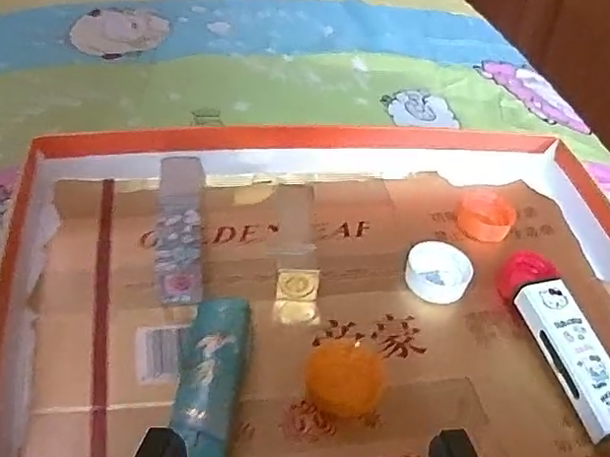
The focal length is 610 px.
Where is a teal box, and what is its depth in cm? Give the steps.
Position in the image: (213, 388)
Opposite edges: (176, 388), (240, 398)
Size in the image = sqrt((240 - 176)**2 + (398 - 388)**2) = 65 px
Actual size ~ 2.3 cm
Depth = focal length * actual size / size in the image = 610 * 2.3 / 65 = 21.6 cm
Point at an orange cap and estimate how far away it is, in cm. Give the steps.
Position in the image: (343, 380)
Opposite edges: (343, 423), (346, 338)
Size in the image = sqrt((346 - 343)**2 + (423 - 338)**2) = 85 px
Actual size ~ 3.3 cm
Depth = focal length * actual size / size in the image = 610 * 3.3 / 85 = 23.7 cm
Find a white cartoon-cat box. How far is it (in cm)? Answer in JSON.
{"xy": [577, 364], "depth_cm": 23.5}
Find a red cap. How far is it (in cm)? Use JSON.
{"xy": [524, 268], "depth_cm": 28.5}
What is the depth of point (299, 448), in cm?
21.4
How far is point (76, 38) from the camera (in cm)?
43.0
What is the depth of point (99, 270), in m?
0.263
